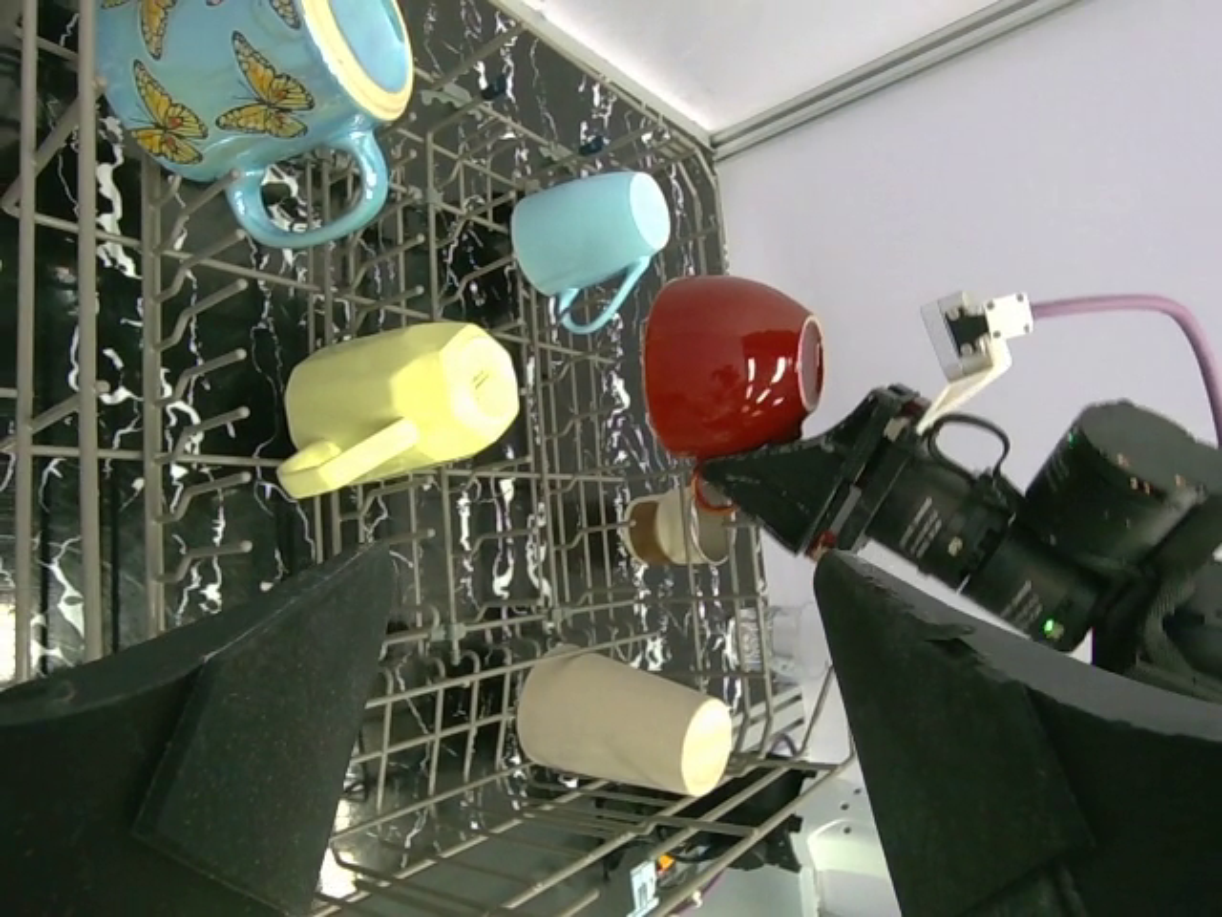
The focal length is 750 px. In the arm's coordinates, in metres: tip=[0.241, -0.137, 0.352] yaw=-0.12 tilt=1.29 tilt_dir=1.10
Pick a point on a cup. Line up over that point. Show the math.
Cup: at (384, 405)
Spot straight below the gripper: (61, 613)
Gap right in the picture ~ 0.089 m
Gap up in the picture ~ 0.106 m
Picture right, in the arm's axes = (cos(yaw), sin(yaw)) = (cos(-0.12), sin(-0.12)) = (0.993, -0.120)
Picture up, in the arm's axes = (-sin(yaw), cos(yaw)) = (0.120, 0.993)
Move = gap right * picture right + gap up * picture up = 0.089 * (0.993, -0.120) + 0.106 * (0.120, 0.993) = (0.101, 0.095) m
Goal = tip + move = (0.241, -0.137) + (0.101, 0.095) = (0.342, -0.042) m
Length of the move = sqrt(0.101**2 + 0.095**2) = 0.139 m
Lined up before the move (within 0.02 m)? 0.139 >= 0.02, so no
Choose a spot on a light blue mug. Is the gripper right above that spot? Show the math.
Light blue mug: at (226, 86)
Spot straight below the gripper: (61, 613)
Gap right in the picture ~ -0.017 m (as if seen from straight overhead; perspective puts the point's pixel right of the landing spot)
Gap up in the picture ~ 0.218 m
Picture right, in the arm's axes = (cos(yaw), sin(yaw)) = (cos(-0.12), sin(-0.12)) = (0.993, -0.120)
Picture up, in the arm's axes = (-sin(yaw), cos(yaw)) = (0.120, 0.993)
Move = gap right * picture right + gap up * picture up = -0.017 * (0.993, -0.120) + 0.218 * (0.120, 0.993) = (0.009, 0.219) m
Goal = tip + move = (0.241, -0.137) + (0.009, 0.219) = (0.250, 0.082) m
Length of the move = sqrt(0.009**2 + 0.219**2) = 0.219 m
Lined up (within 0.02 m)? 0.219 >= 0.02, so no
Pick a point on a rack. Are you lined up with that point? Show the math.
Rack: at (163, 329)
Spot straight below the gripper: (61, 613)
Gap right in the picture ~ 0.020 m
Gap up in the picture ~ 0.159 m
Picture right, in the arm's axes = (cos(yaw), sin(yaw)) = (cos(-0.12), sin(-0.12)) = (0.993, -0.120)
Picture up, in the arm's axes = (-sin(yaw), cos(yaw)) = (0.120, 0.993)
Move = gap right * picture right + gap up * picture up = 0.020 * (0.993, -0.120) + 0.159 * (0.120, 0.993) = (0.039, 0.155) m
Goal = tip + move = (0.241, -0.137) + (0.039, 0.155) = (0.280, 0.018) m
Length of the move = sqrt(0.039**2 + 0.155**2) = 0.160 m
Lined up (within 0.02 m)? 0.160 >= 0.02, so no
